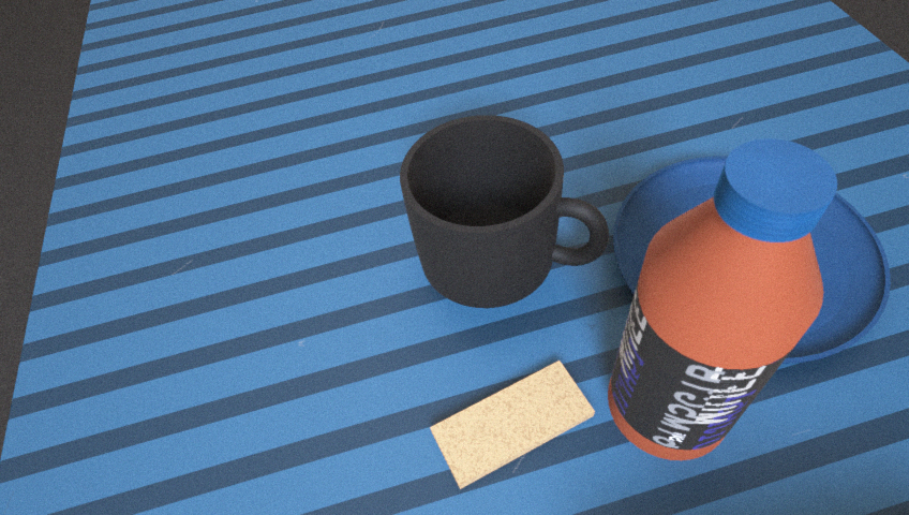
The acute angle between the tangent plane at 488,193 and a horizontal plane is 87°.
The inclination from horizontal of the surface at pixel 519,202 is 87°.
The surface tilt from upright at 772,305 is 27°.
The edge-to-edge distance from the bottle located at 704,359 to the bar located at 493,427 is 1 centimeter.
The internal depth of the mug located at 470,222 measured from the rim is 7 centimeters.
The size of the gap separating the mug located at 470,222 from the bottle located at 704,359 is 5 centimeters.
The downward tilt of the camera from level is 53°.
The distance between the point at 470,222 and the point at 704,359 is 20 centimeters.
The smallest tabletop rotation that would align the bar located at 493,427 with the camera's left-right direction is 27°.
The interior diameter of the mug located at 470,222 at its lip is 8 centimeters.
